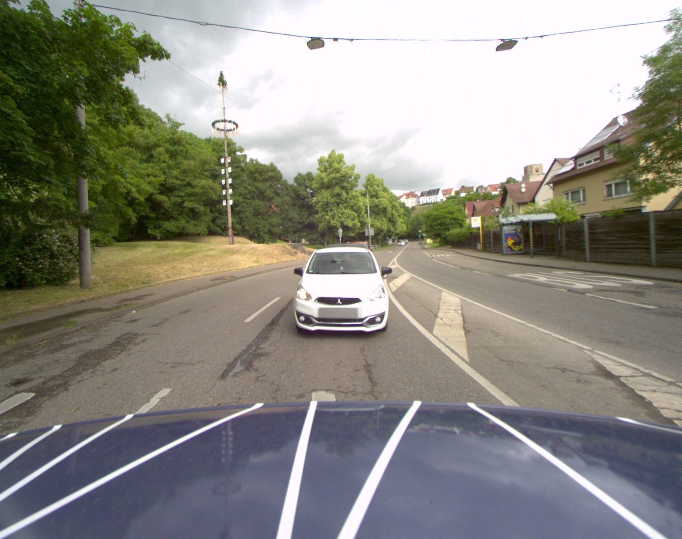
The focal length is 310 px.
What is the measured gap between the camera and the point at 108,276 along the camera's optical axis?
12324mm

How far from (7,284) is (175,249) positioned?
54.9 feet

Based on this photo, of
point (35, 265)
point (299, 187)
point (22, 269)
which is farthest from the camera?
point (299, 187)

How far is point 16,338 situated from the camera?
5318 mm

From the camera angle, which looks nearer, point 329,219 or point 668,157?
point 668,157

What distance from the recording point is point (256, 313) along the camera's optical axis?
756 cm

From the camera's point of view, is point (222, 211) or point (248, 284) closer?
point (248, 284)

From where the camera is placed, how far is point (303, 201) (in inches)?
2385

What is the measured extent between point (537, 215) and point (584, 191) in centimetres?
1367

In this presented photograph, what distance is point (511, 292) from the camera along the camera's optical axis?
10199 millimetres

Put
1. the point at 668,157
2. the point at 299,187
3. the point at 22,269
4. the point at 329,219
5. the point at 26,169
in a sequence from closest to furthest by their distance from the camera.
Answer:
the point at 26,169 → the point at 22,269 → the point at 668,157 → the point at 329,219 → the point at 299,187

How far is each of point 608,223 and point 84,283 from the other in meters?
20.6

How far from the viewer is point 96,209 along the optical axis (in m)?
8.59

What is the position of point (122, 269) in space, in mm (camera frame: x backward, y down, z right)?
(-14362, 8, -10952)

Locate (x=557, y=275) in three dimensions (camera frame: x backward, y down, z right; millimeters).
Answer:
(-13271, 204, 8641)

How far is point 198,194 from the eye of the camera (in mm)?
40721

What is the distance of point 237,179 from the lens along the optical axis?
46.3 meters

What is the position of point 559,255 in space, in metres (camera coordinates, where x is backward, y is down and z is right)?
(-19.27, -0.92, 12.69)

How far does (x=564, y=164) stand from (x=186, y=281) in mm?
45815

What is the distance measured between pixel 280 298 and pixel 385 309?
5.25 metres

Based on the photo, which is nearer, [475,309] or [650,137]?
[475,309]

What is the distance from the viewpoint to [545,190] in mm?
43728

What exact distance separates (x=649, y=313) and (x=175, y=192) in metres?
42.7
